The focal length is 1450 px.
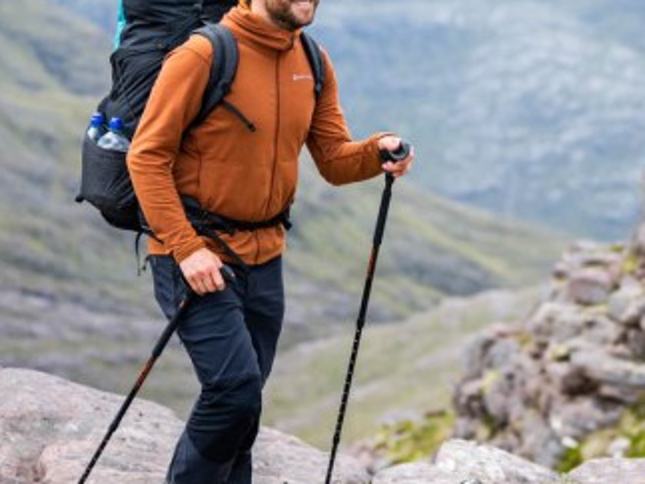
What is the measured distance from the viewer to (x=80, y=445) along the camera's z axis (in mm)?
19506

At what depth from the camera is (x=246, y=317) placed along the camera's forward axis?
1438 cm

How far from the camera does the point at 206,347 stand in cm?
1362

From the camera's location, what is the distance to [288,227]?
1448cm

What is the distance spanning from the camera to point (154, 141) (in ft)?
42.5

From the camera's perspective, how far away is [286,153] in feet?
45.2

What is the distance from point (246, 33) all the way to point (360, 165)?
226 centimetres

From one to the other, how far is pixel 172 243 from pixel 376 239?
267cm

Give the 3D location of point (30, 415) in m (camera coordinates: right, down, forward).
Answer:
(-3.98, 2.36, 20.45)

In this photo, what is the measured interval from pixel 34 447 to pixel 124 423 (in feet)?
4.63

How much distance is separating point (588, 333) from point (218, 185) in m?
43.1

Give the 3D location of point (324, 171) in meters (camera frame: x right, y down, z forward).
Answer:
(0.03, -0.75, 15.23)

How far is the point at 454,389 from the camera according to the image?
242ft

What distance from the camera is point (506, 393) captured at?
200 ft

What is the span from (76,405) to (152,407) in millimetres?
1074

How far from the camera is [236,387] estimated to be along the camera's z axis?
13509 millimetres

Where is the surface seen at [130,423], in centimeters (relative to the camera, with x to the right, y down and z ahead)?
(-268, 253, 2086)

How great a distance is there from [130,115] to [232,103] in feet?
3.56
